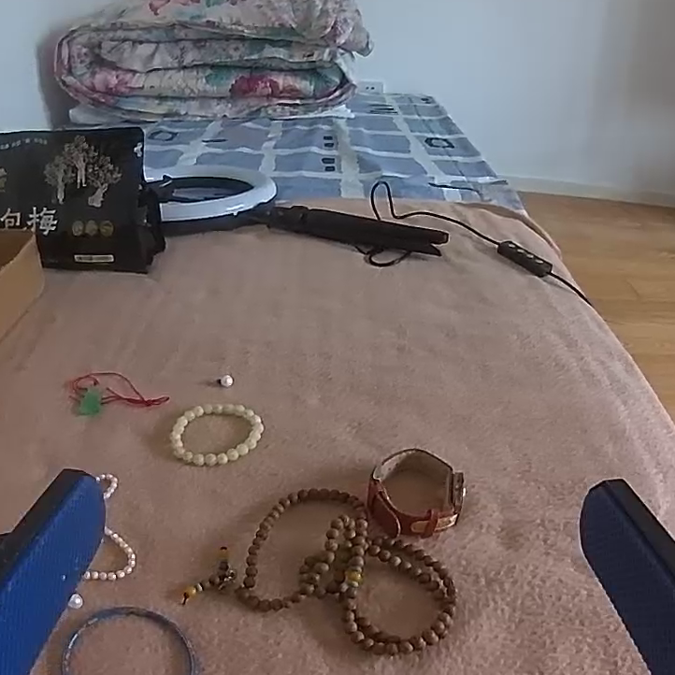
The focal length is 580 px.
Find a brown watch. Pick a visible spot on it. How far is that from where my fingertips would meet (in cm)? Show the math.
Where the fingertips would meet: at (341, 466), depth ≈ 12.9 cm
Brown watch: at (434, 521), depth ≈ 30.3 cm
Ahead = object depth - fingertip depth = 30.3 - 12.9 = 17.4 cm
Right of the fingertips ≈ 5.3 cm
Down from the fingertips ≈ 8.2 cm
Distance = √(ahead² + right² + down²) = √(17.4² + 5.3² + 8.2²) = 20.0 cm
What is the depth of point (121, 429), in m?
0.376
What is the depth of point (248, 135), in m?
1.143
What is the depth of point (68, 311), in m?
0.506
